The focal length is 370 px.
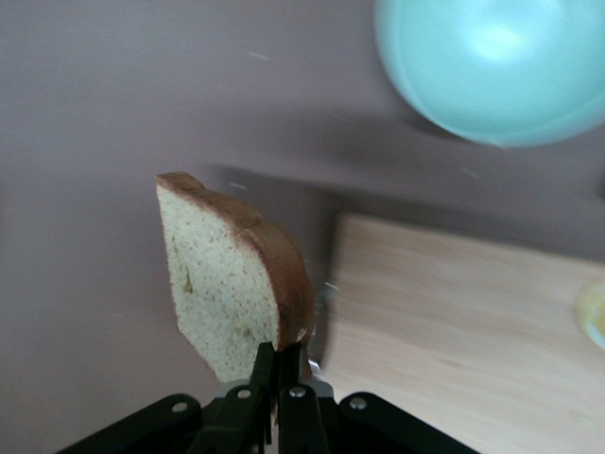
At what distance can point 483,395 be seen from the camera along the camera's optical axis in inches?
11.78

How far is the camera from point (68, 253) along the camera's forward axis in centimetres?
43.9

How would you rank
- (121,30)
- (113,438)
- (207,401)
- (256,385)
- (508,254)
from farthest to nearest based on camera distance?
(207,401) → (121,30) → (508,254) → (256,385) → (113,438)

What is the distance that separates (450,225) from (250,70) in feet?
0.650

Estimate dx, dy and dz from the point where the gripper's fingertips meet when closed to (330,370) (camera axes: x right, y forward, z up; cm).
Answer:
(3.5, 18.3, -7.5)

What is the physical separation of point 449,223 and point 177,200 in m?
0.197

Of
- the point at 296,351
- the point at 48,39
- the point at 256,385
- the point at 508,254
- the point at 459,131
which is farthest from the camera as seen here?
the point at 48,39

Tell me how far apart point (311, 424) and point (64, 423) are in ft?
2.168

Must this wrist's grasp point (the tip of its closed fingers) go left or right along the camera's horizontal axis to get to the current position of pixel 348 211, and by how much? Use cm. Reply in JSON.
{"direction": "right", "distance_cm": 4.7}

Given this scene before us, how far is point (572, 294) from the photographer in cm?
25.4

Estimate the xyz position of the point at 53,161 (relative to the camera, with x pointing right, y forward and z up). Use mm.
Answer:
(-277, 399, 74)

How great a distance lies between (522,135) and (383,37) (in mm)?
117

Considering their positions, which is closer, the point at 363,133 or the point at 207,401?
the point at 363,133

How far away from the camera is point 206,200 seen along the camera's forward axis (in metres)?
0.166

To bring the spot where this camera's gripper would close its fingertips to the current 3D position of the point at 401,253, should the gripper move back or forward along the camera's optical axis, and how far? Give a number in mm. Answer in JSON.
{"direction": "forward", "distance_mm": 125}

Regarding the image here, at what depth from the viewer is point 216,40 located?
29.3cm

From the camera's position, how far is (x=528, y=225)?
0.844 feet

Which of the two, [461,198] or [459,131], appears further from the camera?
[461,198]

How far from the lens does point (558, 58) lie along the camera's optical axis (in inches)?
8.17

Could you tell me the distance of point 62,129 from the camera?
38.0 centimetres

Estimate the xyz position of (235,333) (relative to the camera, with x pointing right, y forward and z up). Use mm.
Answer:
(-31, 167, -48)

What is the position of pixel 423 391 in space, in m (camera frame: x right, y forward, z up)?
(0.104, 0.318, -0.142)

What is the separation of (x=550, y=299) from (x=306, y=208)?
194mm

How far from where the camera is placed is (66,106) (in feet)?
1.207

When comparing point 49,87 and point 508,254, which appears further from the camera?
point 49,87

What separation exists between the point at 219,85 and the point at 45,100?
0.689 feet

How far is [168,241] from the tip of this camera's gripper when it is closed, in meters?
0.091
